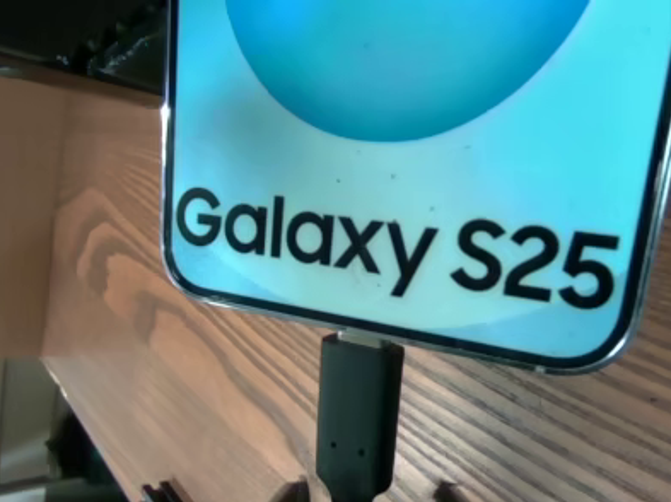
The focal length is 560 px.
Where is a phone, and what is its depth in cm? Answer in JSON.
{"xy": [420, 144], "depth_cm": 7.0}
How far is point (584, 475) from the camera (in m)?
0.182
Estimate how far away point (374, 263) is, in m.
0.075
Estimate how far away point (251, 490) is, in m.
0.329
